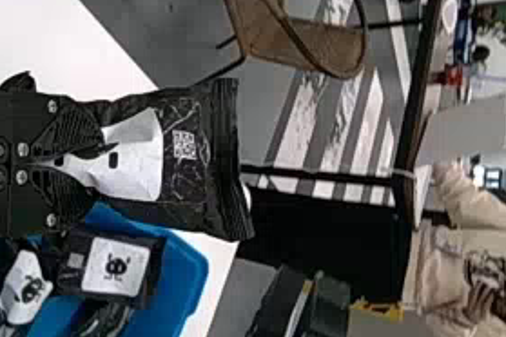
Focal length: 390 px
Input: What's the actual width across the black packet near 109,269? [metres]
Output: about 0.069 metres
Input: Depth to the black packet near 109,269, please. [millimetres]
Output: about 427 millimetres
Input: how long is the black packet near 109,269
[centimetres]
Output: about 11.3 centimetres
